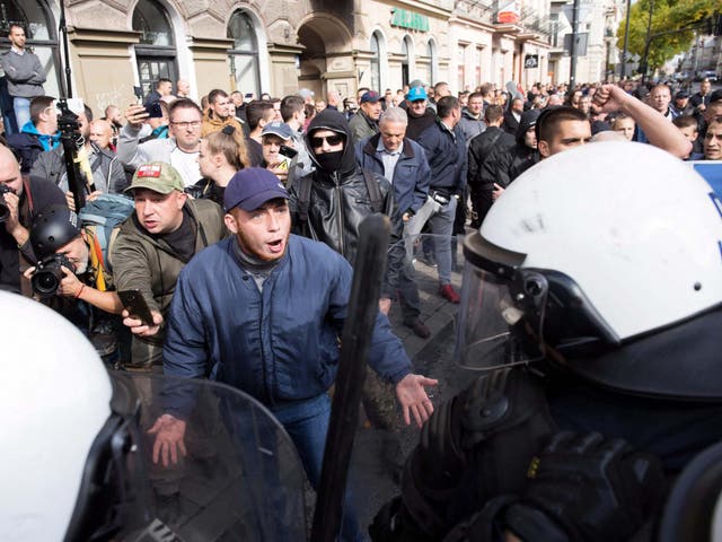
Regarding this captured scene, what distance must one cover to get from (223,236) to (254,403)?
1.63 metres

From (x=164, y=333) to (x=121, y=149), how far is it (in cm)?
236

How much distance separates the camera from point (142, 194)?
228cm

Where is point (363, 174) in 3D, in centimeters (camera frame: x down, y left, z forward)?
(-57, -2, 315)

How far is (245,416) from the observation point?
1.11m

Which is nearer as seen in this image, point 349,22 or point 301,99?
point 301,99

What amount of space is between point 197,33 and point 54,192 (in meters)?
8.53

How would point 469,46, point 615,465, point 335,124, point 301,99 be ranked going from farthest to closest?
1. point 469,46
2. point 301,99
3. point 335,124
4. point 615,465

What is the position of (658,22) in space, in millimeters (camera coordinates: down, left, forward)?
(-19492, -23294, 41812)

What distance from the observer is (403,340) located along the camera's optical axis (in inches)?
66.1

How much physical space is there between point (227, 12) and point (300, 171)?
8.35 meters

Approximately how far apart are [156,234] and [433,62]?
2150 centimetres

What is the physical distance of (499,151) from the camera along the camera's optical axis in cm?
494

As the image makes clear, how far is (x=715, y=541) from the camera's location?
570 millimetres

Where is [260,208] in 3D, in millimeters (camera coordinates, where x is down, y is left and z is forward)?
(-226, 364, 1924)

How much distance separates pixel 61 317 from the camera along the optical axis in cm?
99

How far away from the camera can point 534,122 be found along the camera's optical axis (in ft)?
14.0

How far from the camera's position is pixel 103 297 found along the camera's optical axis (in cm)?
219

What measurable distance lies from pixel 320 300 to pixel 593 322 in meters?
1.16

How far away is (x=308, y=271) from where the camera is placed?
6.30ft

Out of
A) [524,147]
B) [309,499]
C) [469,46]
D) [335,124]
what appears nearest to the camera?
[309,499]

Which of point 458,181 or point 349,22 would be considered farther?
point 349,22

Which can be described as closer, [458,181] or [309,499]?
[309,499]
